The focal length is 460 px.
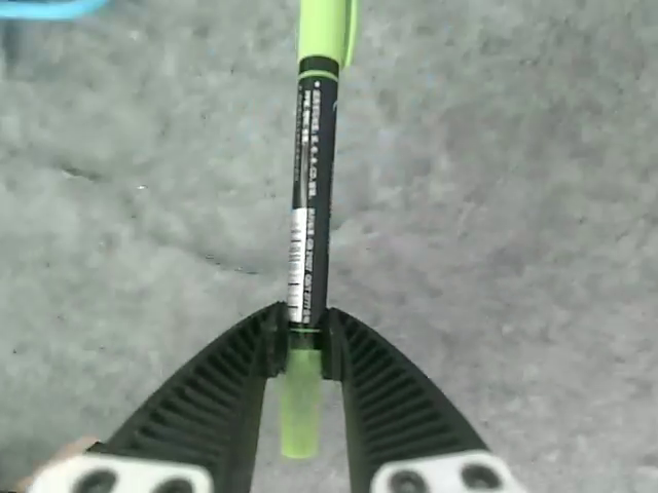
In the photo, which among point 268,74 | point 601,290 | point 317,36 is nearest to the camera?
point 317,36

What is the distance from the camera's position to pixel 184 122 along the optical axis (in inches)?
8.24

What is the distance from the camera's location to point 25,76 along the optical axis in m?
0.201

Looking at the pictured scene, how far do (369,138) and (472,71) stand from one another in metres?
0.053

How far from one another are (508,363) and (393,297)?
0.074m

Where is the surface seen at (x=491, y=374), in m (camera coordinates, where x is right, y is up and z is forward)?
(0.083, -0.069, 0.251)

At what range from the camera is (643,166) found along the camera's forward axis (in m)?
0.220

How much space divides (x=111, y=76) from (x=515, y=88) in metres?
0.178

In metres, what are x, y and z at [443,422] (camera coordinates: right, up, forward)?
(0.020, -0.034, 0.090)

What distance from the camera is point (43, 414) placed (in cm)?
25.3

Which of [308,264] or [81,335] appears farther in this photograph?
[81,335]

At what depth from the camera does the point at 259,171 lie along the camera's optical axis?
8.51 inches

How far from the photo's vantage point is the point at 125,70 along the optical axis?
0.202 m

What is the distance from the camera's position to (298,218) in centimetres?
12.9

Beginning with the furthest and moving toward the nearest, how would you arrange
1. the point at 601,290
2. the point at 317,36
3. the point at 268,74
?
1. the point at 601,290
2. the point at 268,74
3. the point at 317,36

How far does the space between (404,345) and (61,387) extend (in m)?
0.184

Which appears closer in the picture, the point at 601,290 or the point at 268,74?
the point at 268,74

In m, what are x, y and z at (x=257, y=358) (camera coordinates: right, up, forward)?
(-0.019, -0.026, 0.109)

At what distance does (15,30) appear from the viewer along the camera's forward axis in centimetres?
19.6

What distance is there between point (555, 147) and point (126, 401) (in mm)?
254

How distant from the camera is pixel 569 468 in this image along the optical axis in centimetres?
27.0

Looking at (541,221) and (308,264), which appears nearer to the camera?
(308,264)

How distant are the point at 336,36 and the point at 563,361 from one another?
0.210m
